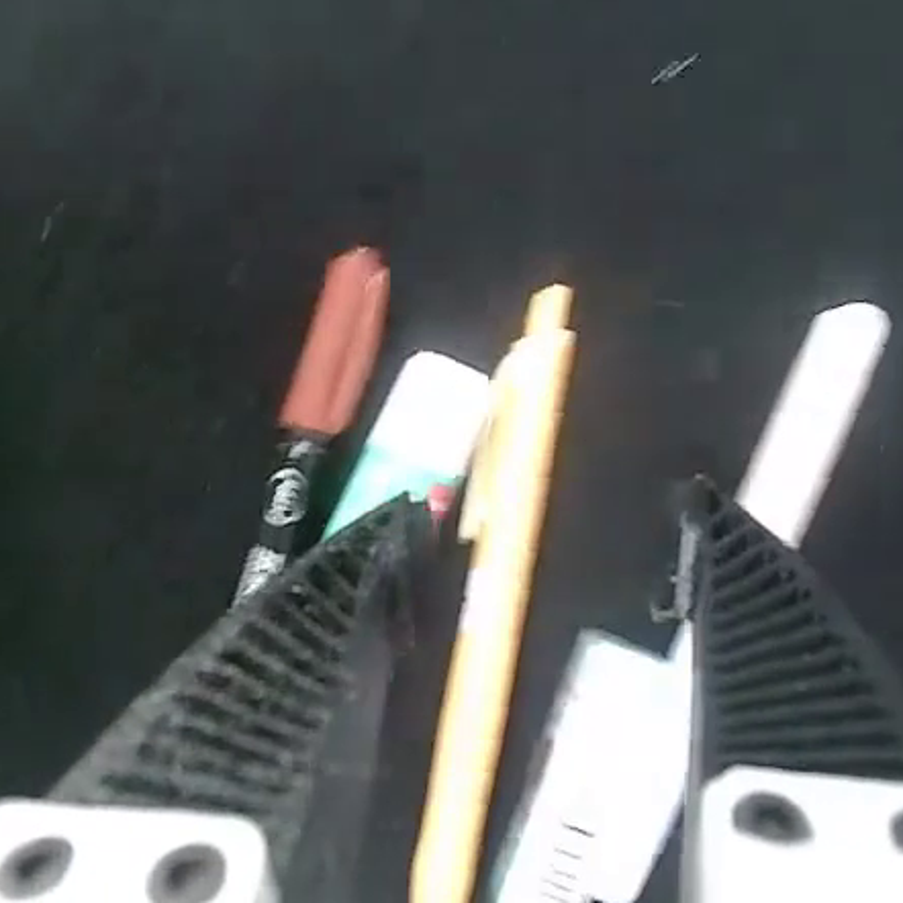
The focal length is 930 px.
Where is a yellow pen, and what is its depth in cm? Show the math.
Pixel: (505, 499)
Edge pixels: (466, 589), (528, 601)
Apparent span = sqrt((528 - 466)^2 + (601 - 589)^2) = 63 px
Physical span: about 1.4 cm
Depth = focal length * physical span / apparent span = 930 * 1.4 / 63 = 20.7 cm
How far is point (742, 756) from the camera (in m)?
0.086
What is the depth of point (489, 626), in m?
0.198
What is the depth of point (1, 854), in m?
0.072
